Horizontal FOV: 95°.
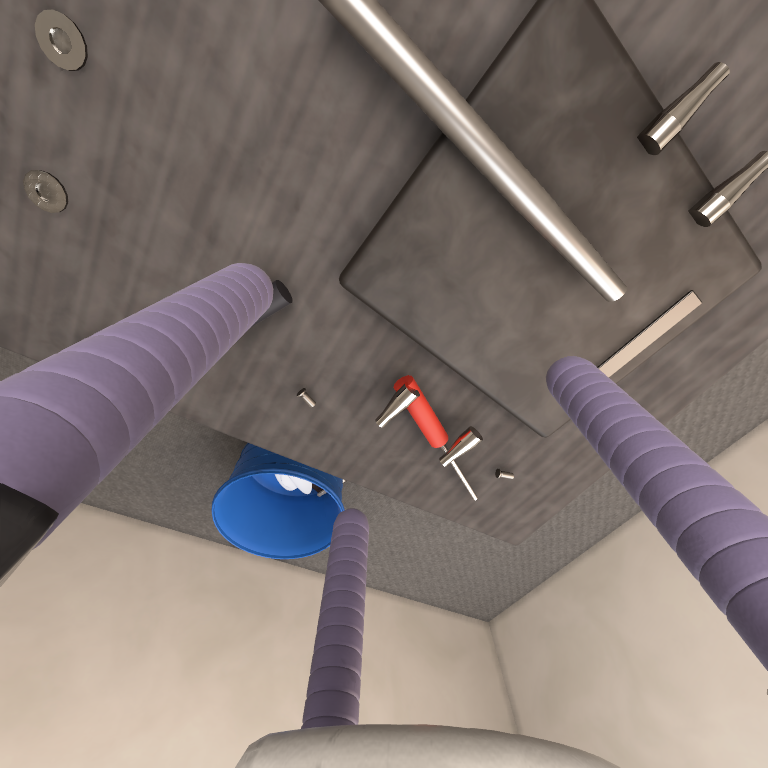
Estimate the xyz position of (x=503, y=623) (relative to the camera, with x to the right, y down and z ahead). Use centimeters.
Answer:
(76.5, 153.3, 223.3)

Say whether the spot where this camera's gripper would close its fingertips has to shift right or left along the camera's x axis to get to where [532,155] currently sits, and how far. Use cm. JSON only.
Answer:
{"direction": "right", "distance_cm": 13.9}

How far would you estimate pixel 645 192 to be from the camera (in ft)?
1.157

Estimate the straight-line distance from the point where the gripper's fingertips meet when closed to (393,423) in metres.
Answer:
0.379

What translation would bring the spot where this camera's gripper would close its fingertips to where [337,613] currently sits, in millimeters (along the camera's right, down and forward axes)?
(-19, 74, -17)

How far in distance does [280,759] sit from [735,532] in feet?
0.255

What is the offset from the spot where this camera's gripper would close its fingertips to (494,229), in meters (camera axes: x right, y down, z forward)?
(0.113, -0.170, 0.224)

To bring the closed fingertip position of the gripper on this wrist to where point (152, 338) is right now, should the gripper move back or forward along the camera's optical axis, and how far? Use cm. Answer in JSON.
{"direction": "back", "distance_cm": 8.2}

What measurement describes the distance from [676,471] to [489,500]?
1.899ft

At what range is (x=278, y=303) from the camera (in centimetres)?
39.0

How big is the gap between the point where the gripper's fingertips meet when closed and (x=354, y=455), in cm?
42.0

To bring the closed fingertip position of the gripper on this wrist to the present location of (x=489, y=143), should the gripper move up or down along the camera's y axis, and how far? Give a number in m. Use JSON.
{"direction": "up", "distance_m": 0.216}

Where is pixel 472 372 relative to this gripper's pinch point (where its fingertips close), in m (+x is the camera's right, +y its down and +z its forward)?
(0.112, -0.023, 0.311)

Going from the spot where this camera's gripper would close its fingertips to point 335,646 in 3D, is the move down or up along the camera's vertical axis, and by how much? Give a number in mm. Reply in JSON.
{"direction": "down", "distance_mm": 79}

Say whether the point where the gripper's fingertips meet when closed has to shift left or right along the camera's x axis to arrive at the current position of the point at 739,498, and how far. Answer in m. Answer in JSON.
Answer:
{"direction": "right", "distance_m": 0.065}

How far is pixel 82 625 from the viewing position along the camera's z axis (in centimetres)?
132.2

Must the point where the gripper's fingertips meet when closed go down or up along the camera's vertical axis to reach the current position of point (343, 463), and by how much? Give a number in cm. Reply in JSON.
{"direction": "down", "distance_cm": 11.8}

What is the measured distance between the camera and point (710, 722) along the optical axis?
4.252 feet

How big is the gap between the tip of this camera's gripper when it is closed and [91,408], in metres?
0.105

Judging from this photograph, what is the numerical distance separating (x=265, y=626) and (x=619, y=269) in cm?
195.6
